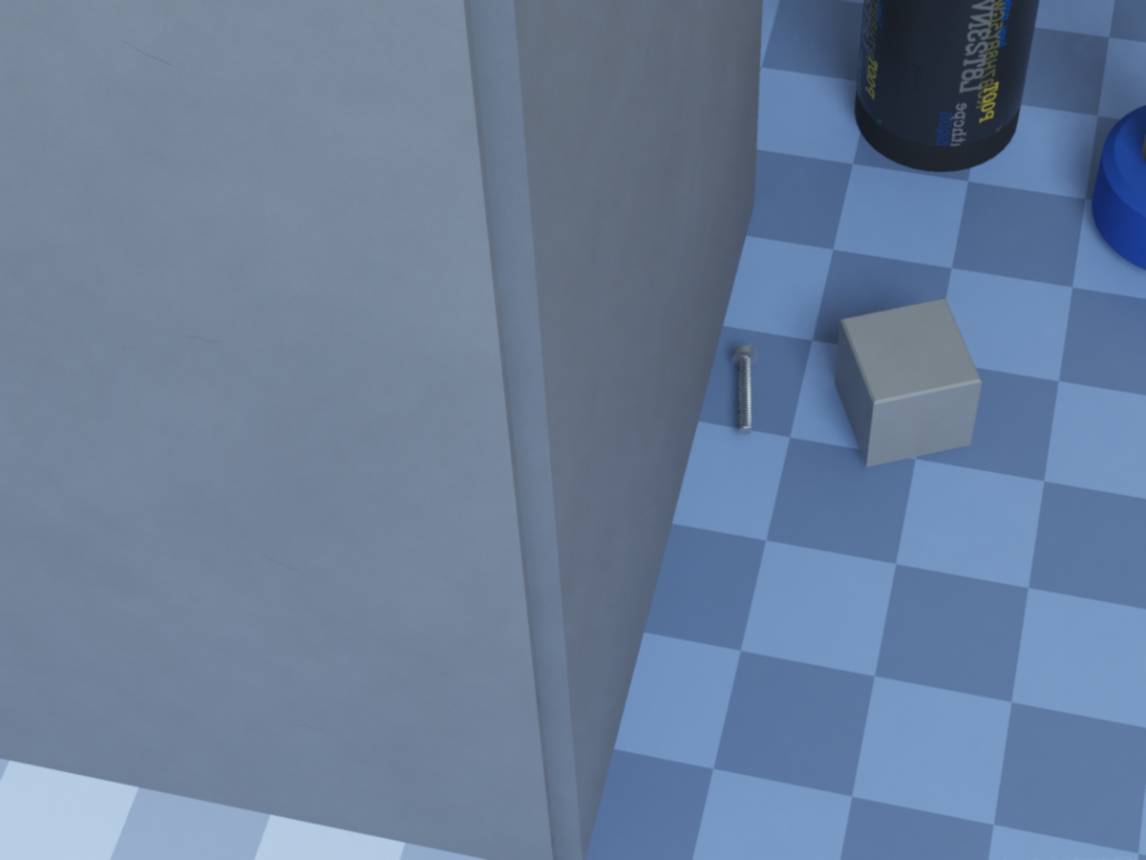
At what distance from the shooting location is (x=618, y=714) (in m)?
0.735

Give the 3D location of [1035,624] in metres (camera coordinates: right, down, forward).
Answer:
(0.158, 0.066, 0.761)

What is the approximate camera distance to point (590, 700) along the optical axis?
26.26 inches

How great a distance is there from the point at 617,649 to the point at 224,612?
5.47 inches

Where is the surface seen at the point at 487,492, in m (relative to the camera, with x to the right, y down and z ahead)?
(-0.021, 0.015, 0.544)

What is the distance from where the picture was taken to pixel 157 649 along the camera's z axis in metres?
0.654

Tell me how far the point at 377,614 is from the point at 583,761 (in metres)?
0.101

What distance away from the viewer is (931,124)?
0.865 metres

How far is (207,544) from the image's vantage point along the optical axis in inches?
23.49

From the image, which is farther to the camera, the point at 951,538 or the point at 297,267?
the point at 951,538

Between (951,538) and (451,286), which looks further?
(951,538)

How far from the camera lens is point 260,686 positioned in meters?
0.657

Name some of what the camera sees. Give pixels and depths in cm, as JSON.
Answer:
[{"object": "cube", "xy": [906, 381], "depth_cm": 77.6}]

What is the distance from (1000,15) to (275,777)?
382mm

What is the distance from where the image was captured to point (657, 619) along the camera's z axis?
76.8cm

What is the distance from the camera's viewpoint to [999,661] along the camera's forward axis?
75.3cm

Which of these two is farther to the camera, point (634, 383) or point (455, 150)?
point (634, 383)

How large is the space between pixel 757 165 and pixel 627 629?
24.6cm
